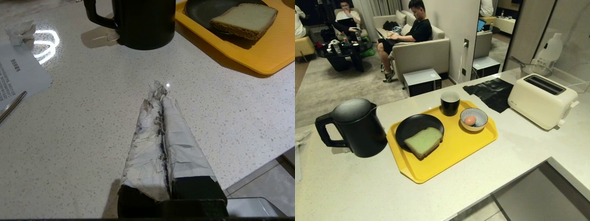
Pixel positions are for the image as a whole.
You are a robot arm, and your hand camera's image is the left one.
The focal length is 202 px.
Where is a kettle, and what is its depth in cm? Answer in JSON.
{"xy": [143, 23], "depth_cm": 40.4}
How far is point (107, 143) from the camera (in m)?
0.319
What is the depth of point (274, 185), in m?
1.052
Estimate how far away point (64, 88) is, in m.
0.402
